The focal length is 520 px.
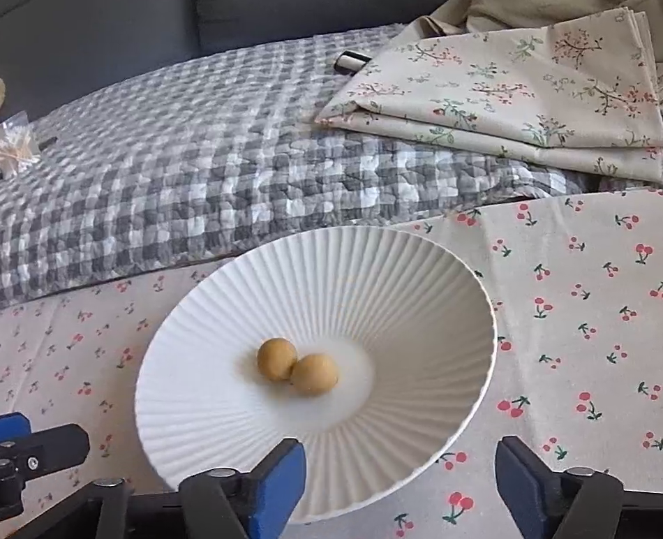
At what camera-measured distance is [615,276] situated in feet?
1.036

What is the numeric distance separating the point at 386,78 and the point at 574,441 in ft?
1.279

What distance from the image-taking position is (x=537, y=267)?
1.128 feet

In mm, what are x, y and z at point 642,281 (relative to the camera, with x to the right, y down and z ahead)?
(206, 4, 304)

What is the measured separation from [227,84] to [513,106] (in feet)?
1.348

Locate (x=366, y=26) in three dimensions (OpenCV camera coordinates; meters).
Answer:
(0.045, -0.396, 0.784)

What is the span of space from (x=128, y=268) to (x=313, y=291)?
205 millimetres

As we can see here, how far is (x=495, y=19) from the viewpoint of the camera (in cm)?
59.5

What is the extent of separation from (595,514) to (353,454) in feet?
0.630

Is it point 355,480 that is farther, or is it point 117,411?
point 117,411

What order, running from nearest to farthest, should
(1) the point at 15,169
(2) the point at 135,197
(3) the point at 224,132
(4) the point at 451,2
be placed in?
(2) the point at 135,197, (3) the point at 224,132, (1) the point at 15,169, (4) the point at 451,2

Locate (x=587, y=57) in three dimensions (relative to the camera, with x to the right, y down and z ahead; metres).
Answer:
(0.247, -0.220, 0.446)

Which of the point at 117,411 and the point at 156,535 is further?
the point at 117,411

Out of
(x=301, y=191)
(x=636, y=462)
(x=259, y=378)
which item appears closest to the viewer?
(x=636, y=462)

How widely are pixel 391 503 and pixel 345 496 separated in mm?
43

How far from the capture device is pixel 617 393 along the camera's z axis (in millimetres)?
255

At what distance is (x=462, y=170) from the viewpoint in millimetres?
408

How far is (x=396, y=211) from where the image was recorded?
40.5 centimetres

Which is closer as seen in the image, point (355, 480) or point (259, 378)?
point (355, 480)

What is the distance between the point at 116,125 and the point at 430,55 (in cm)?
42.4

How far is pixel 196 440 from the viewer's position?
0.907 feet

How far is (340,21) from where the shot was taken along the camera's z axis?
78.4 cm

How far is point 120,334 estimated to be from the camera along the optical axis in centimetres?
40.8
